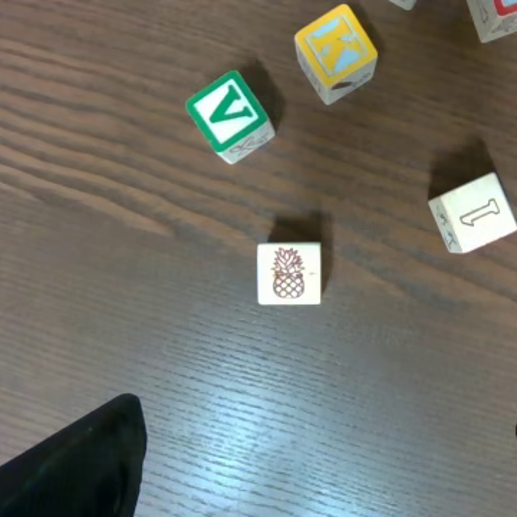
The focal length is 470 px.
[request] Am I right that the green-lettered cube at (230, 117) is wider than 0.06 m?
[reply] no
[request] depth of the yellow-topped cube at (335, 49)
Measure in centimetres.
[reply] ~22.1 cm
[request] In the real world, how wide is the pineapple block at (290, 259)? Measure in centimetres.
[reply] ~3.0 cm
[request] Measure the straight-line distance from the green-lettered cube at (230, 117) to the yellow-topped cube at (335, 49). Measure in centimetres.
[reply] ~5.9 cm
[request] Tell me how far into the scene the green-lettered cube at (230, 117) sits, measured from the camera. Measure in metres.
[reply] ~0.222 m
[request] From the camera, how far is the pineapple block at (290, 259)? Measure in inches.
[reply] ~8.8 in
